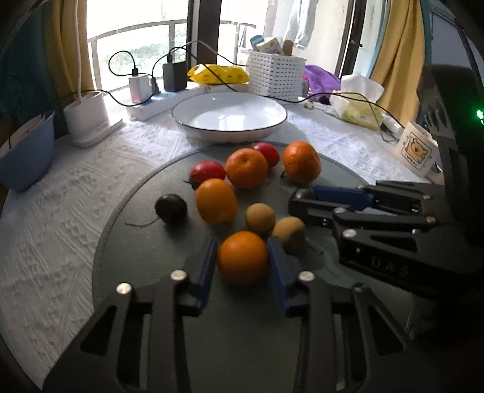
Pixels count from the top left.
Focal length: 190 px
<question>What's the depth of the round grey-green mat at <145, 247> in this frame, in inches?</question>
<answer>Roughly 5.1 in</answer>
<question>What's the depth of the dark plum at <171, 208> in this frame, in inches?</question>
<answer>Roughly 5.3 in</answer>
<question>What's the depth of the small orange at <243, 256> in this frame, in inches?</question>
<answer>Roughly 4.0 in</answer>
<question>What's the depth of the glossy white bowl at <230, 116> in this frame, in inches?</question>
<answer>Roughly 11.4 in</answer>
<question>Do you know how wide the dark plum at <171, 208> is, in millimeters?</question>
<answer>Roughly 29 mm</answer>
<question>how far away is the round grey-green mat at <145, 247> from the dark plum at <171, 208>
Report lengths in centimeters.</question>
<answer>Roughly 4.0 cm</answer>
